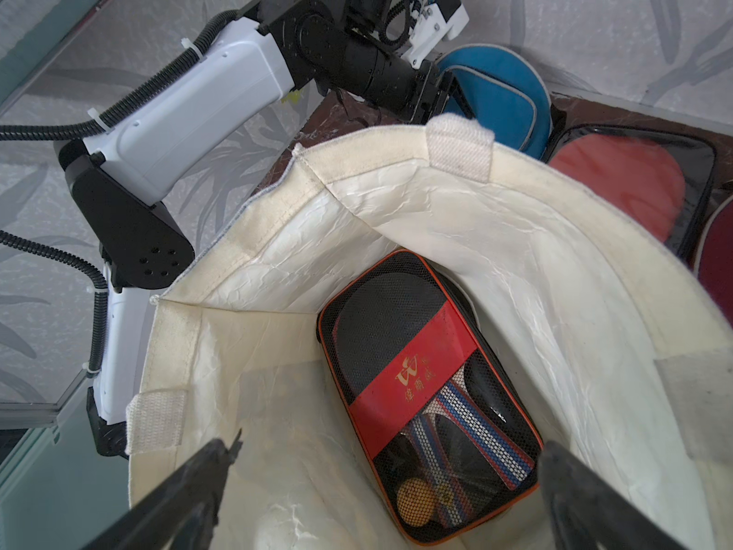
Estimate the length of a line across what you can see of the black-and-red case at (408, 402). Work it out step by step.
Real span ≈ 17.1 cm
Edge pixels: (356, 430), (495, 356)
Span in pixels = √((495 - 356)² + (430 - 356)²) = 157 px
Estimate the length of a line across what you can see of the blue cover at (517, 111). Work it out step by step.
Real span ≈ 17.1 cm
Edge pixels: (469, 45), (545, 148)
Span in pixels = √((545 - 469)² + (148 - 45)²) = 128 px
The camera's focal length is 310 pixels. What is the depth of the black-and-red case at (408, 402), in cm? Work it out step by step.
Distance from the camera = focal length × real span / span in pixels = 310 × 17.1 / 157 = 33.8 cm
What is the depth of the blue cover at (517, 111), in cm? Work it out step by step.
Distance from the camera = focal length × real span / span in pixels = 310 × 17.1 / 128 = 41.4 cm
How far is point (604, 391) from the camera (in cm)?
16.9
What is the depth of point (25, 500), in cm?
60.0
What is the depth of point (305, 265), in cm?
27.2
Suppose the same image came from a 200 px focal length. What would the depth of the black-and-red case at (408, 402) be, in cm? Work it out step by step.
Distance from the camera = focal length × real span / span in pixels = 200 × 17.1 / 157 = 21.8 cm
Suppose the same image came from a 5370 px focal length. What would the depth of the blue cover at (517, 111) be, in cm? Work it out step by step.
Distance from the camera = focal length × real span / span in pixels = 5370 × 17.1 / 128 = 717.4 cm
